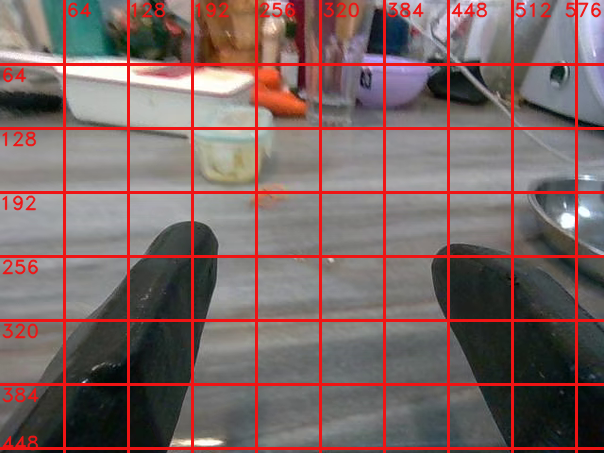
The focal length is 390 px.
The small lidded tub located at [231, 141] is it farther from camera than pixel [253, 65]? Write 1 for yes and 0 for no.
0
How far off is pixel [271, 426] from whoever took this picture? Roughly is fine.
0.15 meters
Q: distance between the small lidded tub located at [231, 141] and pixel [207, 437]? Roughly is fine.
0.22 meters
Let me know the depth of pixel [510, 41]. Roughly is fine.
0.71 meters
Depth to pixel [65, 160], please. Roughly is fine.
0.35 meters
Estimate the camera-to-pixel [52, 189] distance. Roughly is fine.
0.30 meters
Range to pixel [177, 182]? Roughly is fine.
0.33 meters
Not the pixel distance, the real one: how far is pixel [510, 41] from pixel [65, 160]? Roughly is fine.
0.76 meters
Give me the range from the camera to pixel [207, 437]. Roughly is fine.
0.15 meters
